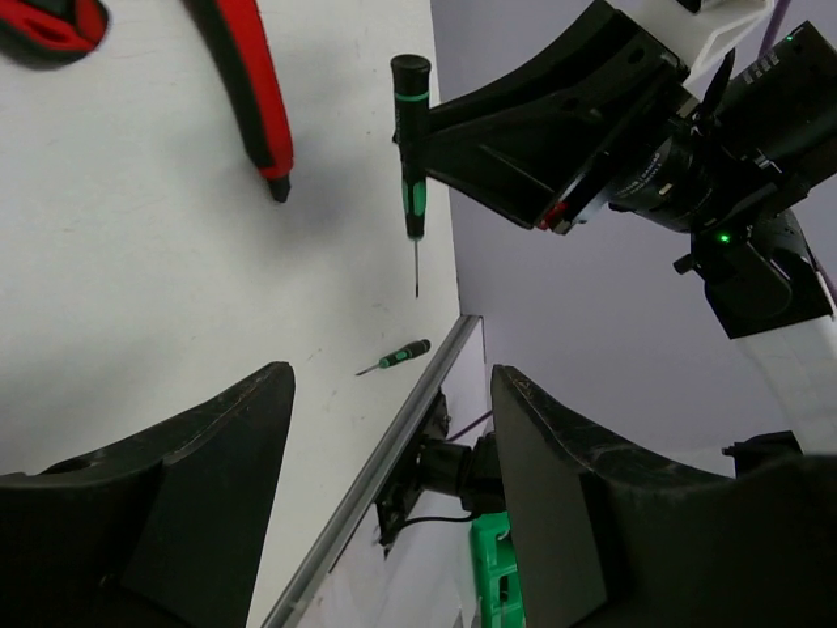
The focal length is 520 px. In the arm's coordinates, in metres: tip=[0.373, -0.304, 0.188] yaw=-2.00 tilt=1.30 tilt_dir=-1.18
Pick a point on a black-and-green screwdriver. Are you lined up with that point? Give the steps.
Black-and-green screwdriver: pixel (420, 347)
Spot straight below the gripper: (24, 343)
Offset right in the image ≈ 0.415 m
Offset up in the image ≈ -0.060 m
Image right, in the arm's axes = (cos(yaw), sin(yaw)) = (cos(-2.00), sin(-2.00)) = (-0.416, -0.909)
Image up, in the arm's axes = (-sin(yaw), cos(yaw)) = (0.909, -0.416)
Move = offset right · image right + offset up · image up = 0.415 · (-0.416, -0.909) + (-0.060) · (0.909, -0.416) = (-0.227, -0.352) m
Goal = tip + move = (0.373, -0.304) + (-0.227, -0.352) = (0.146, -0.656) m
Length of the move = √((-0.227)² + (-0.352)²) = 0.419 m
Lined up (within 0.02 m)? 0.419 ≥ 0.02, so no
